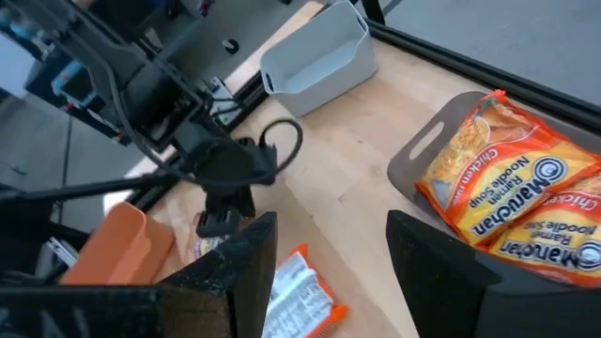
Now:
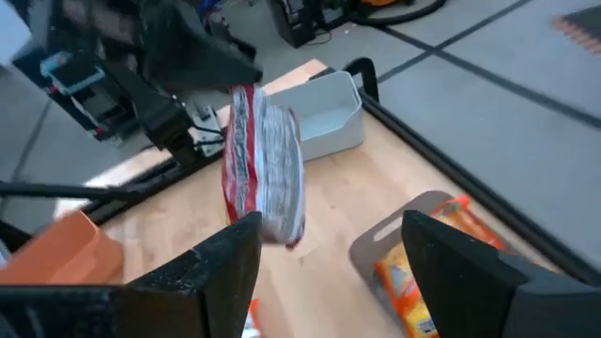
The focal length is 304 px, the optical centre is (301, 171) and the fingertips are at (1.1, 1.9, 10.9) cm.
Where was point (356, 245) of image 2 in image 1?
[392, 167]
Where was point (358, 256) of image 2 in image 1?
[396, 178]
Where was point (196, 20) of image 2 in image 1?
out of view
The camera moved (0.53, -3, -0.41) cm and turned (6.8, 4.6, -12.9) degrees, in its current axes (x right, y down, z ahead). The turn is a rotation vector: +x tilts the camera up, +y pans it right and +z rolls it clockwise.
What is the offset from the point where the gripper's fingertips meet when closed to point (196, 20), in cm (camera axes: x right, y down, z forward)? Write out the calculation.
In image 1: out of view, so can't triangulate
Estimated depth ~ 22.8 cm
Right of the camera ~ -7.9 cm
Down from the camera ~ -11.5 cm
Offset = (right, down, depth) - fingertips = (-7.9, -11.5, 22.8) - (1.1, 1.9, 10.9) = (-9.0, -13.4, 11.9) cm
Would the fingertips close on that exact spot? no
